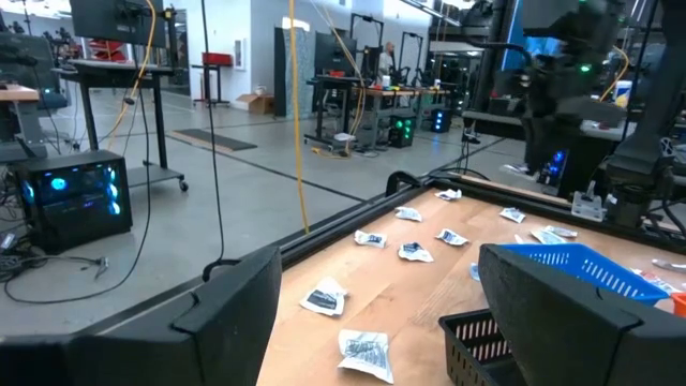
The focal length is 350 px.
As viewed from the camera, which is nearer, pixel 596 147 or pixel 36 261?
pixel 596 147

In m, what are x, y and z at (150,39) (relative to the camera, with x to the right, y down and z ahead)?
(-1.112, -0.895, 1.956)

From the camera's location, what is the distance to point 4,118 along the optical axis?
1788mm

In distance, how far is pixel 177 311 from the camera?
0.214ft

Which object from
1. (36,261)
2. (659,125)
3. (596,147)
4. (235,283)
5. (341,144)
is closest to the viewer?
(235,283)

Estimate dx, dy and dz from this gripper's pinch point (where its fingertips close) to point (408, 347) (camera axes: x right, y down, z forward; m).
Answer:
(0.049, 0.122, 0.213)

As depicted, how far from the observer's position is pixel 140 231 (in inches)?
75.86

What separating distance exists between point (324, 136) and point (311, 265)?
3.59 m

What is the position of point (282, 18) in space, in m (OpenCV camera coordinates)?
(-0.908, -2.539, 4.934)

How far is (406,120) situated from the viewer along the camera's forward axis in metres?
4.05

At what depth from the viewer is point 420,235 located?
0.56 metres

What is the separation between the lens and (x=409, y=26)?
14.584 ft

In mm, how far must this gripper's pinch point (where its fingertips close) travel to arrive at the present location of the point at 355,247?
394

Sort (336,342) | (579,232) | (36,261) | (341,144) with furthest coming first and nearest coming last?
(341,144) > (36,261) > (579,232) > (336,342)

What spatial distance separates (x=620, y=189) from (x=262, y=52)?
4956 mm

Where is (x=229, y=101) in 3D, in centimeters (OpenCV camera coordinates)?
(-174.3, -142.8, 519.9)

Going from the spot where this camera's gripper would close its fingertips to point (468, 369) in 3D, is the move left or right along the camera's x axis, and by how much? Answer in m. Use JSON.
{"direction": "right", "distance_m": 0.083}

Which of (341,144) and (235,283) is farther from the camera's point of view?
(341,144)

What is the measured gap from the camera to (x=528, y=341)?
0.267ft

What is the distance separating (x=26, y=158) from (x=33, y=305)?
2.698ft

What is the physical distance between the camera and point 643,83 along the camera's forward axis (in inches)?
22.21

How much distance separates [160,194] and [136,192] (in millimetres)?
174

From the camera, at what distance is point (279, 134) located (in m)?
4.21

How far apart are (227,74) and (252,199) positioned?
10.927ft

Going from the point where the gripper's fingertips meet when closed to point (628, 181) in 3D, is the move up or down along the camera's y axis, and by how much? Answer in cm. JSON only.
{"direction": "up", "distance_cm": 4.5}

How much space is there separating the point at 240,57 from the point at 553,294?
532.5cm

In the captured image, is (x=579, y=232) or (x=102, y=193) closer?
(x=579, y=232)
